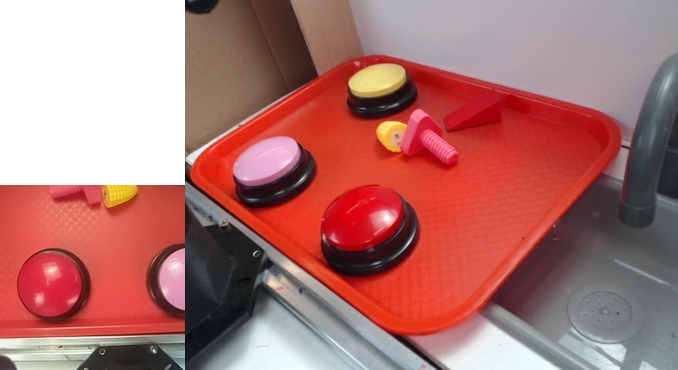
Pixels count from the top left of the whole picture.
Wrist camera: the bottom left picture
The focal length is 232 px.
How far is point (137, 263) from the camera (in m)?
0.290
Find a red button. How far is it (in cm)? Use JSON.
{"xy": [52, 284], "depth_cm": 25.2}
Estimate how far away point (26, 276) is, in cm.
25.4
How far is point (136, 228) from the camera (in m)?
0.292
